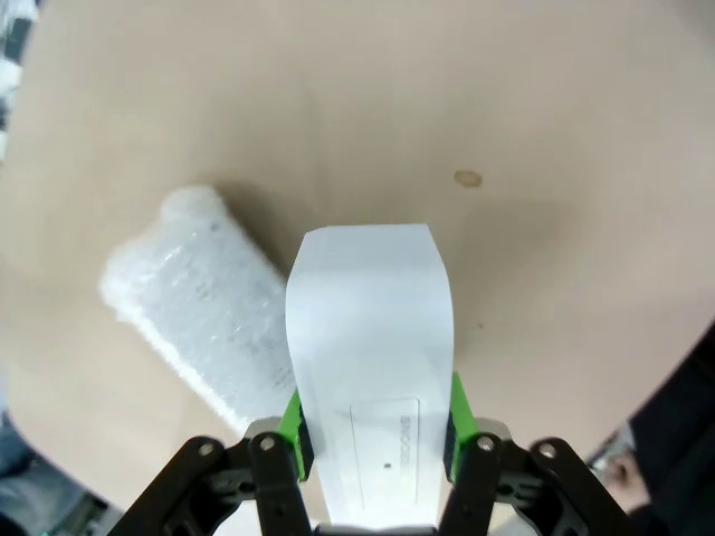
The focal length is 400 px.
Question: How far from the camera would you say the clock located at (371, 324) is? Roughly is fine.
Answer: 10 cm

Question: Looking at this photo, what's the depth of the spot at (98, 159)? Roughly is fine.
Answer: 24 cm

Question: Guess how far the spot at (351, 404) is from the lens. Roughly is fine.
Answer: 11 cm

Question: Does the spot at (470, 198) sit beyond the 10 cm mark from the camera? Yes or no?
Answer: Yes

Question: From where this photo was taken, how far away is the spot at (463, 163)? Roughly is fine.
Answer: 22 cm

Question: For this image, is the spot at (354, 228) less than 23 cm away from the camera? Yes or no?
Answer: Yes

